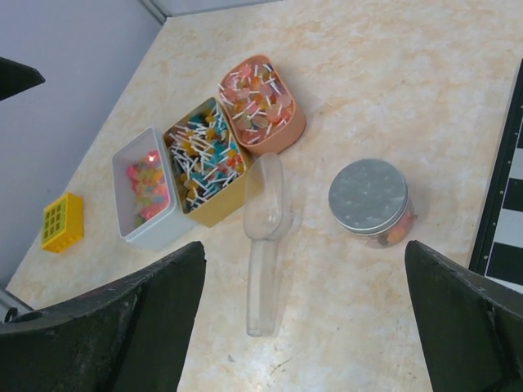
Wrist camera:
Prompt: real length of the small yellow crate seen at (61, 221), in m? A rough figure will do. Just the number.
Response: 0.11

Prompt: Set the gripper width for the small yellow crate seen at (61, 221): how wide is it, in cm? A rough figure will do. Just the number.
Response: 7

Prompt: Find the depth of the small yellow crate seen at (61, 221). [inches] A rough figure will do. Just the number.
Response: 25

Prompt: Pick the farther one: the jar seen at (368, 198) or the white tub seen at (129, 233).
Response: white tub

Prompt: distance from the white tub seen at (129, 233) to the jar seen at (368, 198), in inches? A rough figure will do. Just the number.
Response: 15

